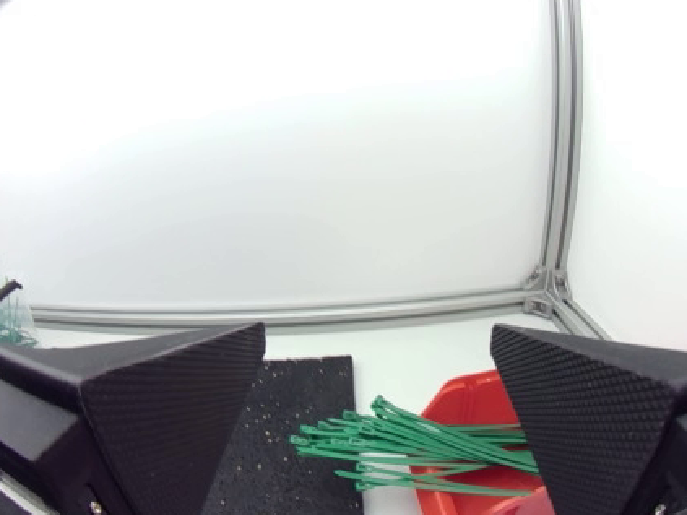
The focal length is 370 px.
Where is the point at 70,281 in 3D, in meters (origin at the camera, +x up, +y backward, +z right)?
(-0.062, -0.644, -0.599)

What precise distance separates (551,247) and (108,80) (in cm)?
83.4

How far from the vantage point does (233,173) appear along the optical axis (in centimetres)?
56.3

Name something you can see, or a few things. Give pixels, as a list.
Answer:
- green cable ties [414, 442]

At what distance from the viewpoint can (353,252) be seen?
0.621 metres

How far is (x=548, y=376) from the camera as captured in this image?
6.9 centimetres

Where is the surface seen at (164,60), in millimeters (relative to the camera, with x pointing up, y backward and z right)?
(306, -482, -296)

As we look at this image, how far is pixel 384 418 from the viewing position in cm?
33.1

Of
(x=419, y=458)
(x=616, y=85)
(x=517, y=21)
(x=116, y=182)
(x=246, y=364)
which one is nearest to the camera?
(x=246, y=364)

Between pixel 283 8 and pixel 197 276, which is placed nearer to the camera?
pixel 283 8

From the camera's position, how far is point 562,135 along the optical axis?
0.496 m

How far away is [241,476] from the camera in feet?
1.143

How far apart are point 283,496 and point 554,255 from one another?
1.861 feet

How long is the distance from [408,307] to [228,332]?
0.550 m

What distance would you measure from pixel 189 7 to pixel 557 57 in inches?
23.57

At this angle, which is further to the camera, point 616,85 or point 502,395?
point 616,85

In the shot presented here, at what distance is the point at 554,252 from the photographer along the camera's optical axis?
57.8 centimetres

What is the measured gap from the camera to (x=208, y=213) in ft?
1.936
